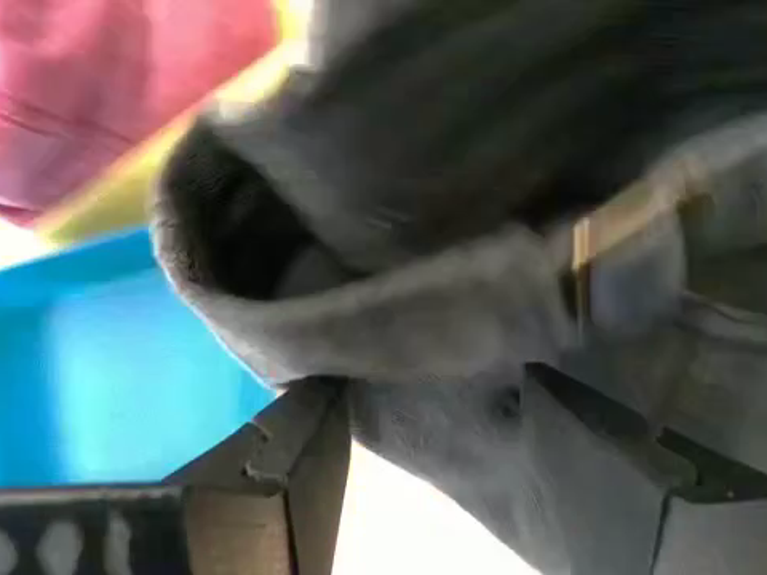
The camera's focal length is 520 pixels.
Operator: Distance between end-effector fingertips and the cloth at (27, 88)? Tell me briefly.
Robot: My estimate: 267 millimetres.
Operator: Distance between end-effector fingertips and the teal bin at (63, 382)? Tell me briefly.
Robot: My estimate: 349 millimetres.
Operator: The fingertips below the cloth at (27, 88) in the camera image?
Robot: Yes.
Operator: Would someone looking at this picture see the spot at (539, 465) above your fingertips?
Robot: No.
